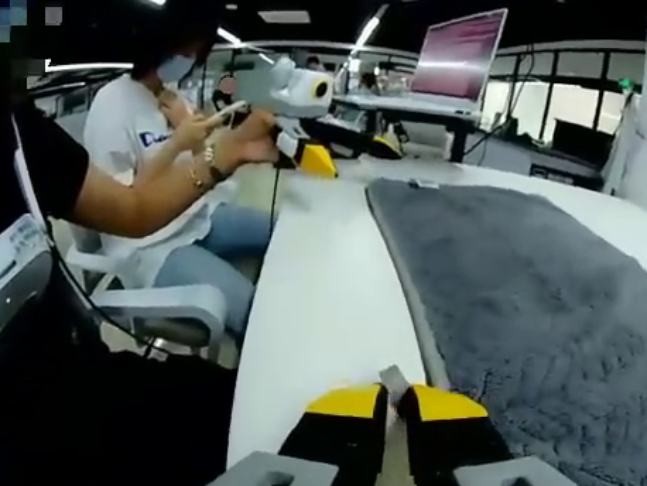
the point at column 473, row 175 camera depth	56 cm
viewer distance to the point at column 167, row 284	63 cm
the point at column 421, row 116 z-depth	53 cm
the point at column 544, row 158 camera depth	178 cm
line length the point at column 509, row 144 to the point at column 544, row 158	33 cm
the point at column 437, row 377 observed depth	13 cm
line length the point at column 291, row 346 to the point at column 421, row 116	53 cm
